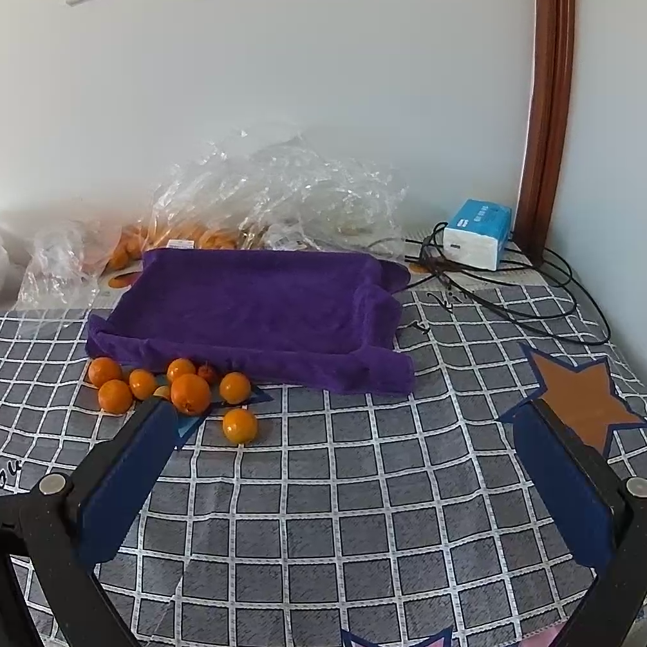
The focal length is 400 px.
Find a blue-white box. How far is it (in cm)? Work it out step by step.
Position in the image: (475, 235)
Edge pixels: (448, 222), (506, 243)
Size in pixels = sqrt((506 - 448)**2 + (243 - 222)**2) = 62 px
Physical size ~ 9.5 cm
Distance = focal length * physical size / size in pixels = 400 * 9.5 / 62 = 61.3 cm
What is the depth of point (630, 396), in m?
0.370
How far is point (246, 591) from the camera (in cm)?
23.0
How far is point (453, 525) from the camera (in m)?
0.273
